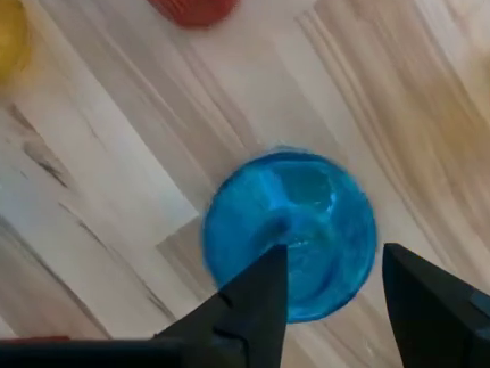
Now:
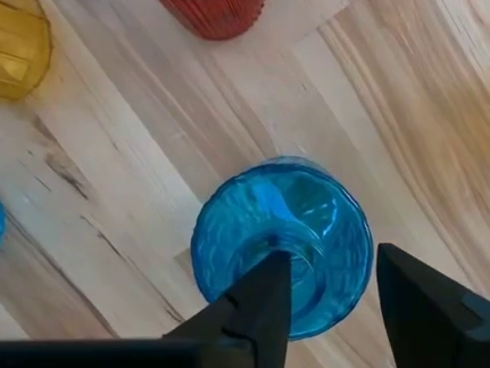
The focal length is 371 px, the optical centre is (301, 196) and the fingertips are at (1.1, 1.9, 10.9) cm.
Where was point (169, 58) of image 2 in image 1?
[147, 46]
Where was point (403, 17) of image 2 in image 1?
[379, 8]
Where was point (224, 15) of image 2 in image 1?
[201, 1]
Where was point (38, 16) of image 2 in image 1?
[11, 2]
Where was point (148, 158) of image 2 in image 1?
[128, 147]
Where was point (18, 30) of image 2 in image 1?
out of view
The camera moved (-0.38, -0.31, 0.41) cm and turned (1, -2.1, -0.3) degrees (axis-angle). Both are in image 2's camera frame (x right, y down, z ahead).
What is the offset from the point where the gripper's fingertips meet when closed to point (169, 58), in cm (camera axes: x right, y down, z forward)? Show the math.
Same point in image 1: (147, 46)
Lens distortion: small
Corrected for the turn = (147, 46) rotated by (-1, 2.1, 0.3) degrees = (164, 55)
Parallax in x = 164 - 169 = -5 px, too small to triangulate
Depth ≈ 19.5 cm
Right of the camera = (x - centre x) * depth / focal length = (169 - 301) * 19.5 / 371 = -6.9 cm
Down from the camera = (y - centre y) * depth / focal length = (58 - 196) * 19.5 / 371 = -7.3 cm
From the fingertips = (right, down, depth) - fingertips = (-6.9, -7.3, 19.5) - (1.1, 1.9, 10.9) = (-8.0, -9.2, 8.6) cm
Is that point where the fingertips would close? no
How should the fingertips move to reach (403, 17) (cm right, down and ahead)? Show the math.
Same point in image 1: (379, 8)
Lens distortion: small
Corrected for the turn = (379, 8) rotated by (-1, 2.1, 0.3) degrees = (394, 15)
Parallax in x = 394 - 403 = -9 px, too small to triangulate
Depth ≈ 19.4 cm
Right of the camera = (x - centre x) * depth / focal length = (403 - 301) * 19.4 / 371 = 5.3 cm
Down from the camera = (y - centre y) * depth / focal length = (17 - 196) * 19.4 / 371 = -9.4 cm
From the fingertips = (right, down, depth) - fingertips = (5.3, -9.4, 19.4) - (1.1, 1.9, 10.9) = (4.2, -11.3, 8.5) cm
Is that point where the fingertips would close? no
